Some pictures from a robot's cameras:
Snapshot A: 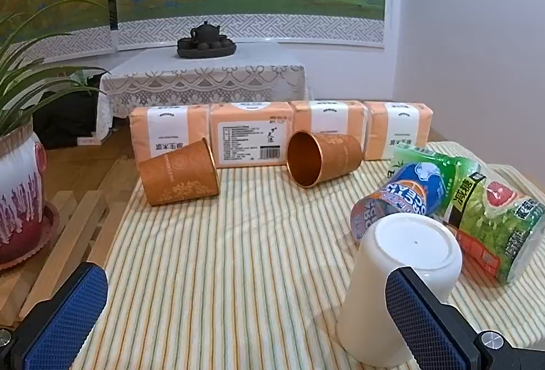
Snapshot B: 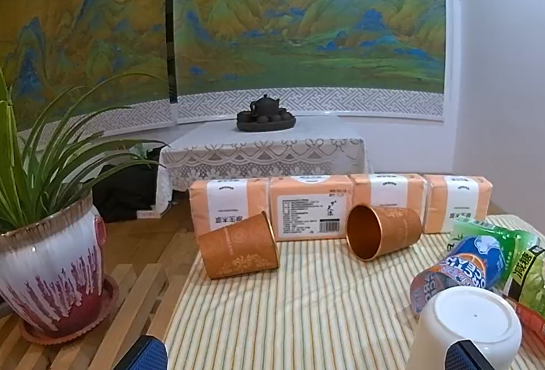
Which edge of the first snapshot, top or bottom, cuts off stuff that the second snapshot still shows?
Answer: Top
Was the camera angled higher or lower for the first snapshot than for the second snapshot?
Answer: Lower
